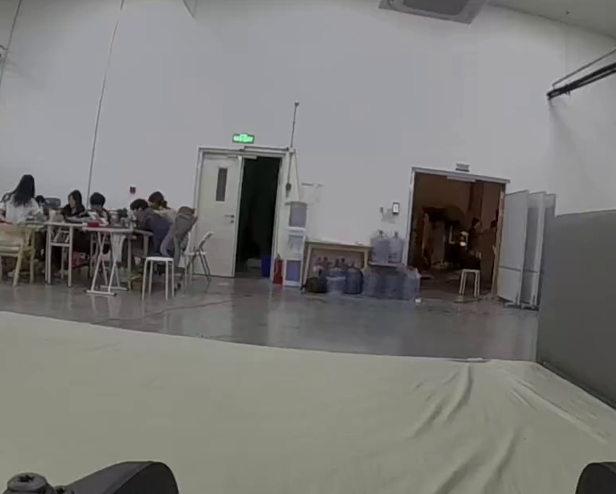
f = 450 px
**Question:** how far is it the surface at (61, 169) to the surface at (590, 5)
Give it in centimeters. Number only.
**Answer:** 960.8

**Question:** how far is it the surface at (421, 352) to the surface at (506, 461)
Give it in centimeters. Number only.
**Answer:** 295.2

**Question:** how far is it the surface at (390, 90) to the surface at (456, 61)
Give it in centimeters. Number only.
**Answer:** 132.2

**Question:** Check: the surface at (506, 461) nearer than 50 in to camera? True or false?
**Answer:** true

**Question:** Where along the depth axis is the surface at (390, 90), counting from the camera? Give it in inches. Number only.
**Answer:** 282.1

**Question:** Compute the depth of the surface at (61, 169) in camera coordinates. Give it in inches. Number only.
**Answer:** 285.5

